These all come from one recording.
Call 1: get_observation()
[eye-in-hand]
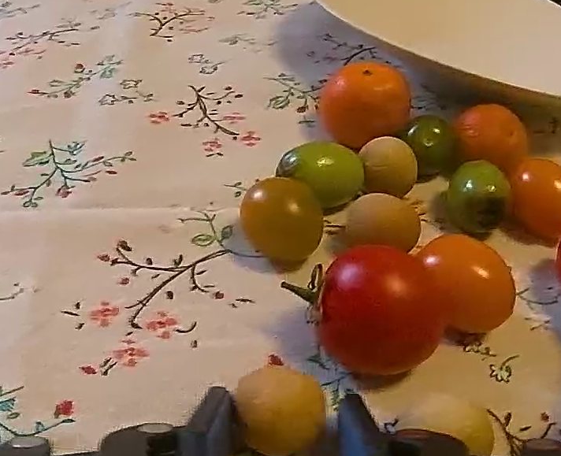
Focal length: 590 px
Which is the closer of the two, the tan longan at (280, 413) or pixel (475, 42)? tan longan at (280, 413)
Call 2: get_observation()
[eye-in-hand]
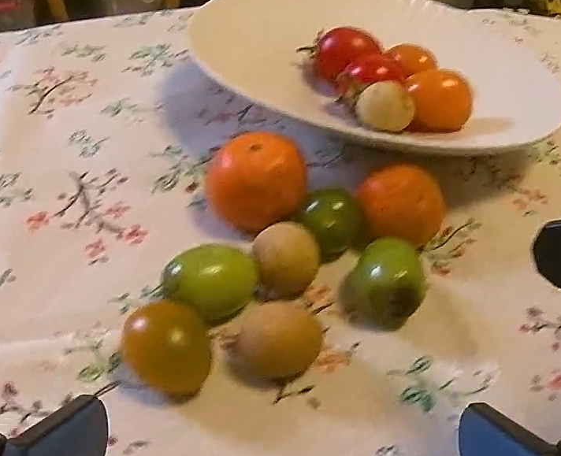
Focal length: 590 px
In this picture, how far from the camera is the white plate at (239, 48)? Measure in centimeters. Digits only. 32.0
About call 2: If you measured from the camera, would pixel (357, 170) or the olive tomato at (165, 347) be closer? olive tomato at (165, 347)
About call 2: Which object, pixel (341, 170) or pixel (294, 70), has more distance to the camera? pixel (294, 70)
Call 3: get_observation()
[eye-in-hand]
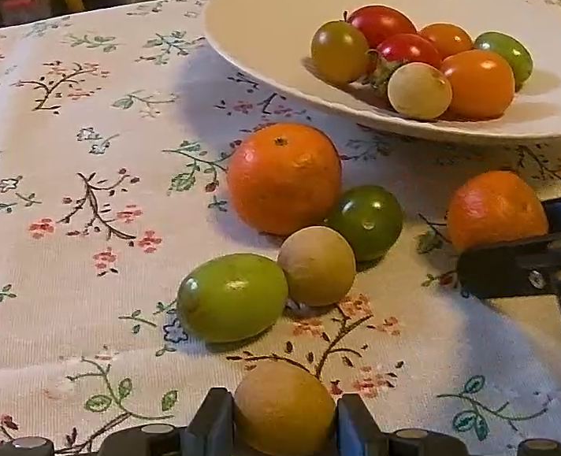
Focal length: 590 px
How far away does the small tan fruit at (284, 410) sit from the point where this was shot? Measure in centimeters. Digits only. 14.1
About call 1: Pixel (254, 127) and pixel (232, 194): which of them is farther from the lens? pixel (254, 127)
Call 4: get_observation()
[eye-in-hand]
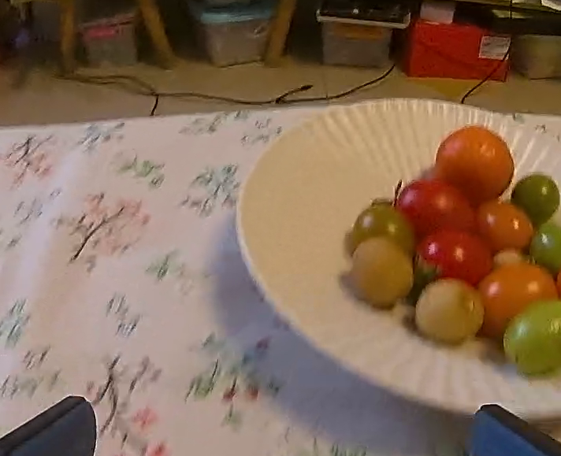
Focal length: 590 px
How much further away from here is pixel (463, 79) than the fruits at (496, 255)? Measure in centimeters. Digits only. 93.1
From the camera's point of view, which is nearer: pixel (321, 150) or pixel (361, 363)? pixel (361, 363)
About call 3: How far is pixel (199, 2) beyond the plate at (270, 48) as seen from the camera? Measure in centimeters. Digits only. 11.2
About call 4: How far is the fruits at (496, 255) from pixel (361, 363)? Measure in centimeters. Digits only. 10.5
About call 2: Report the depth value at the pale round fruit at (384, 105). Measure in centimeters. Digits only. 26.9
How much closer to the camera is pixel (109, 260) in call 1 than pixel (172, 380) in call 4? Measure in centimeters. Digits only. 3.3
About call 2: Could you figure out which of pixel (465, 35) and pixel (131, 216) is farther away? pixel (465, 35)
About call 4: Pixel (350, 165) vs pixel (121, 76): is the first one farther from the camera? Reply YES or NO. NO
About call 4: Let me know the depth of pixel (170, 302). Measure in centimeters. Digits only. 27.2
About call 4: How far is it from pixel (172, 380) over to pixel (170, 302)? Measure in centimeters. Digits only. 4.3
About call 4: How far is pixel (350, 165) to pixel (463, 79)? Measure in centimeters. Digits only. 99.4
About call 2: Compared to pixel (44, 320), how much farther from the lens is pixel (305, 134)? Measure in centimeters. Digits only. 10.3
